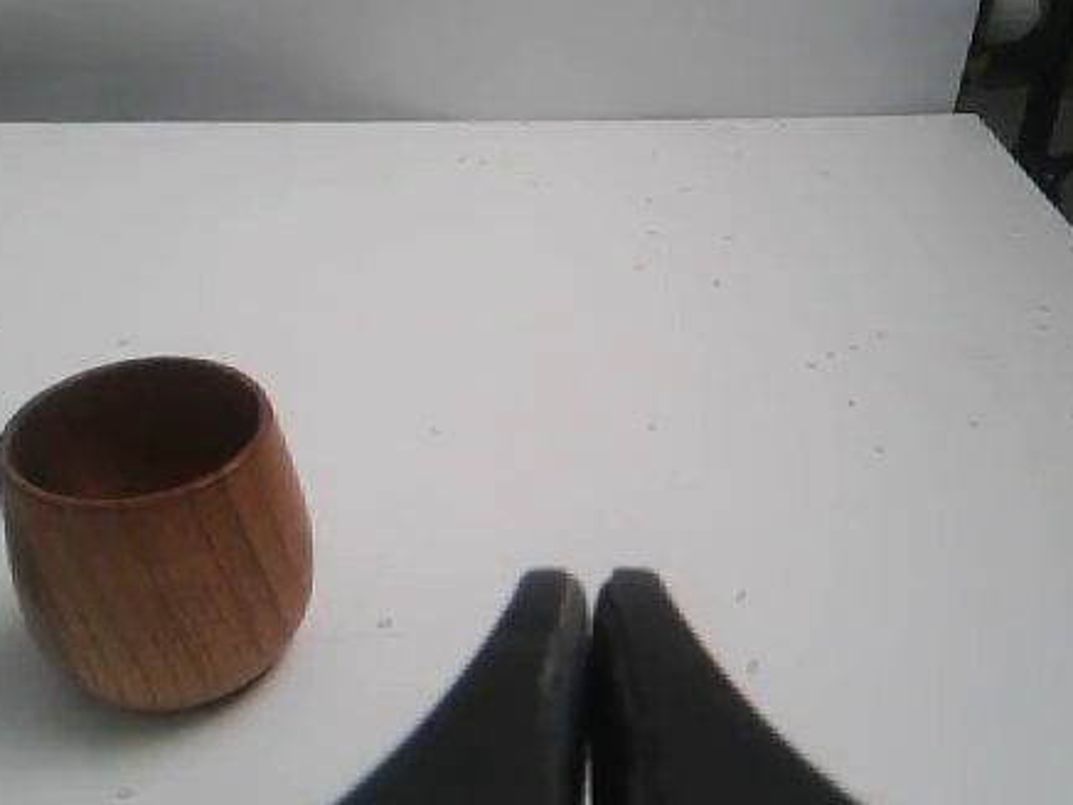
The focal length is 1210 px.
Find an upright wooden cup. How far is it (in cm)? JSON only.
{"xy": [158, 542], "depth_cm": 29.5}
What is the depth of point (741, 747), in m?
0.083
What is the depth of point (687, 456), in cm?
43.5
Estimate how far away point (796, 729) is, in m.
0.332
